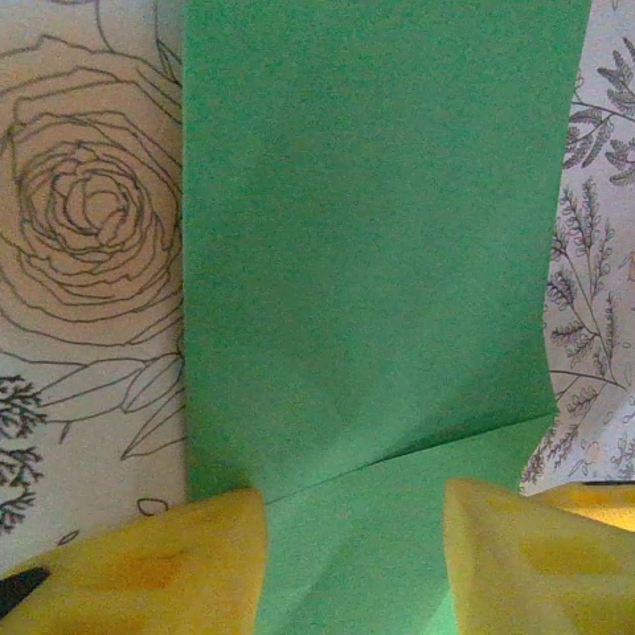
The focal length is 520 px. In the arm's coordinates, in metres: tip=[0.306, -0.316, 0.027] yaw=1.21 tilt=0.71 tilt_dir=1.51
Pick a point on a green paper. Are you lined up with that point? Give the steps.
Green paper: at (373, 144)
Where the gripper would land if lowered vertically: (319, 483)
Error right in the image ~ 0.013 m
Error up in the image ~ 0.064 m
Image right, in the arm's axes = (cos(yaw), sin(yaw)) = (cos(1.21), sin(1.21)) = (0.353, 0.936)
Image up, in the arm's axes = (-sin(yaw), cos(yaw)) = (-0.936, 0.353)
Move = error right * image right + error up * image up = 0.013 * (0.353, 0.936) + 0.064 * (-0.936, 0.353) = (-0.055, 0.035) m
Goal = tip + move = (0.306, -0.316) + (-0.055, 0.035) = (0.251, -0.281) m
Length of the move = sqrt((-0.055)**2 + 0.035**2) = 0.065 m
Lined up (within 0.02 m)? 0.065 >= 0.02, so no
